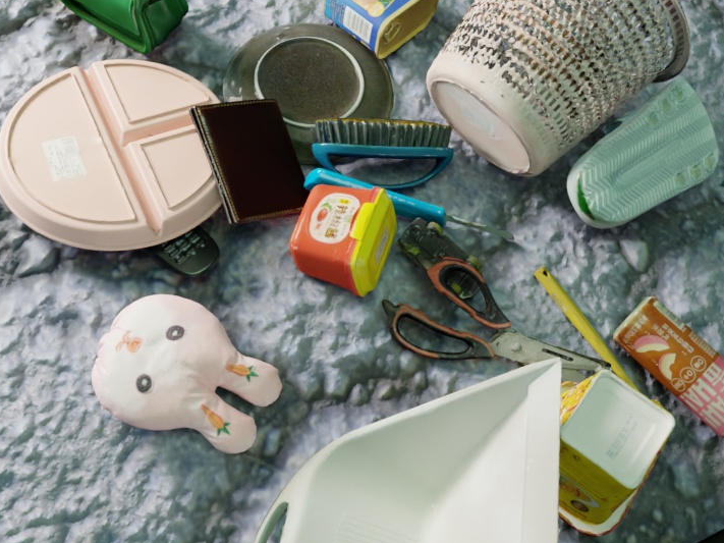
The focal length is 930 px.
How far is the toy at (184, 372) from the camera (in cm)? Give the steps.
Opposite edges: (98, 342), (256, 428)
Actual span parallel to the image plane: about 15.7 cm
Span in the image = sqrt((256 - 98)^2 + (428 - 342)^2) = 180 px
Distance = focal length * actual span / span in the image = 930 * 15.7 / 180 = 81.1 cm
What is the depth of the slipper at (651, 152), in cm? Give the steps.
Opposite edges: (578, 215), (708, 114)
Actual span parallel to the image plane: about 16.9 cm
Span in the image = sqrt((708 - 578)^2 + (215 - 114)^2) = 165 px
Distance = focal length * actual span / span in the image = 930 * 16.9 / 165 = 95.3 cm
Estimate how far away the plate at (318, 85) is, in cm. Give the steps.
Opposite edges: (277, 26), (389, 118)
Actual span parallel to the image plane: about 15.1 cm
Span in the image = sqrt((389 - 277)^2 + (118 - 26)^2) = 145 px
Distance = focal length * actual span / span in the image = 930 * 15.1 / 145 = 96.8 cm
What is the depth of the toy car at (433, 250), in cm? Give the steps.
Opposite edges: (403, 231), (477, 291)
Actual span parallel to the image plane: about 9.2 cm
Span in the image = sqrt((477 - 403)^2 + (291 - 231)^2) = 95 px
Distance = focal length * actual span / span in the image = 930 * 9.2 / 95 = 90.1 cm
